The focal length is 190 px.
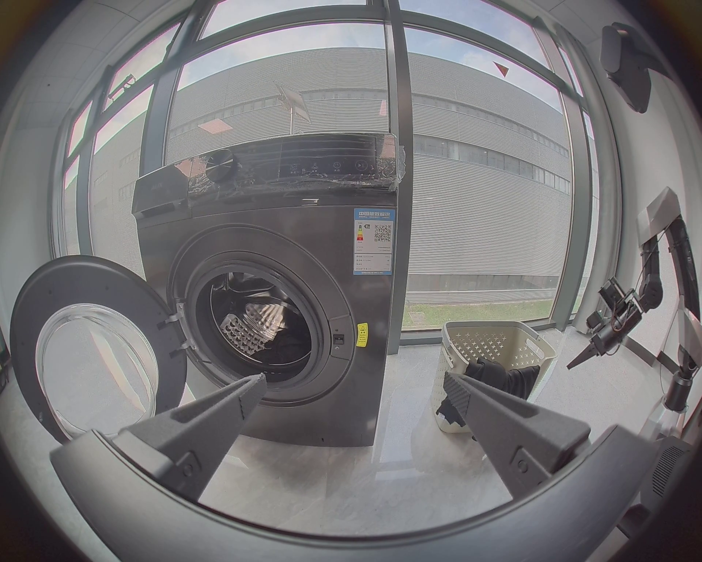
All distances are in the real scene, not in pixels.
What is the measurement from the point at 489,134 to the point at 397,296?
3.497 feet

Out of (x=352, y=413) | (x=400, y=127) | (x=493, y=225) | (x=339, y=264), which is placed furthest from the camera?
(x=493, y=225)

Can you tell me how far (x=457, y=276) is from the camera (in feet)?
3.339

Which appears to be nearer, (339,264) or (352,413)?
(339,264)

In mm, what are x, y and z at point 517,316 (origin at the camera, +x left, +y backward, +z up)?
(-1242, -1114, -268)

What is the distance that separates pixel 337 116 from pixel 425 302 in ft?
3.656

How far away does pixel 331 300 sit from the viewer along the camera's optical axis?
13.68 inches

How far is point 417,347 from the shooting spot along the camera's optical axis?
1060 millimetres

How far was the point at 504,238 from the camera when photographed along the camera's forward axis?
0.941 metres

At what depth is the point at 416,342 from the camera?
1070 mm

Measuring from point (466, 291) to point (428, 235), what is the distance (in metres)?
0.435

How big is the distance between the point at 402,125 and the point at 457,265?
0.780 meters

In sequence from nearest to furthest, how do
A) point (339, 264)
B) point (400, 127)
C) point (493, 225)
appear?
point (339, 264), point (400, 127), point (493, 225)

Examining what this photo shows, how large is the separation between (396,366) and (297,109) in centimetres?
142.0

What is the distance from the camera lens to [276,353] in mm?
519

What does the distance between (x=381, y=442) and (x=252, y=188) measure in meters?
0.803

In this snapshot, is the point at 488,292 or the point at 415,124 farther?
the point at 488,292

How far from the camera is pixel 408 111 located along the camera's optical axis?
0.652 metres

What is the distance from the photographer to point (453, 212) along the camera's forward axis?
2.954 ft

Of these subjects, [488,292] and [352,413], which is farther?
[488,292]

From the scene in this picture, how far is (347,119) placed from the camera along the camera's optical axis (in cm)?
76.7

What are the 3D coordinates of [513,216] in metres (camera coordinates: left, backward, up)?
(-0.997, -0.896, 0.393)

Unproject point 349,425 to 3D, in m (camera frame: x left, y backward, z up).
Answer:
(0.001, -0.460, -0.411)
